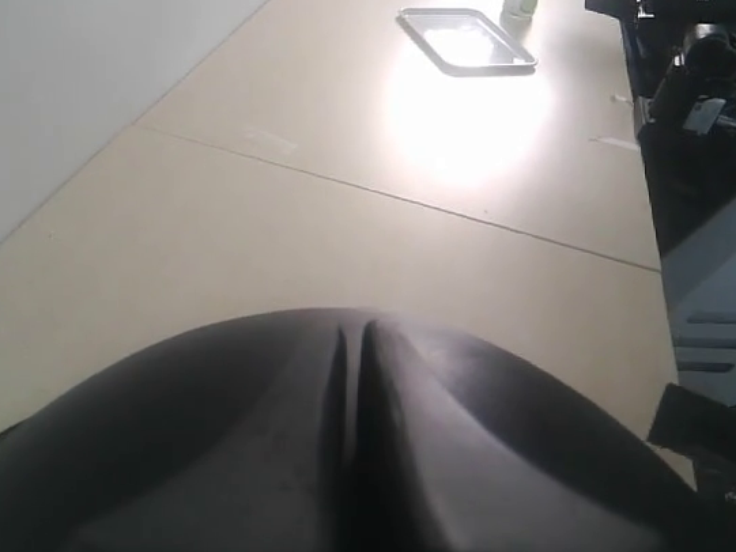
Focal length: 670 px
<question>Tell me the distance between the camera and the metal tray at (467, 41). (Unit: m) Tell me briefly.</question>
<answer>It's 1.084 m away.</answer>
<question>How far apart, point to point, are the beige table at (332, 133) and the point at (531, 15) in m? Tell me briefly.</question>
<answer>0.572 m</answer>
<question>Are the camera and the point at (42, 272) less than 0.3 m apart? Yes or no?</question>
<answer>No</answer>
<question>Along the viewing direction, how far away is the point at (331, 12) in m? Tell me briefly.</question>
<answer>The point at (331, 12) sits about 1.108 m away.</answer>
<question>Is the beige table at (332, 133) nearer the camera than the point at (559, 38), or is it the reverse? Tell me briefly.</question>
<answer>The closer one is the beige table at (332, 133).</answer>
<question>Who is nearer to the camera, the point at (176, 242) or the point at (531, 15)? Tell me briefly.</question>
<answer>The point at (176, 242) is in front.</answer>
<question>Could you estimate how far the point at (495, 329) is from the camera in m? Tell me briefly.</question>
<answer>I'd estimate 0.619 m.</answer>
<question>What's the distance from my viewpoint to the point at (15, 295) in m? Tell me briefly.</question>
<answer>The point at (15, 295) sits about 0.578 m away.</answer>
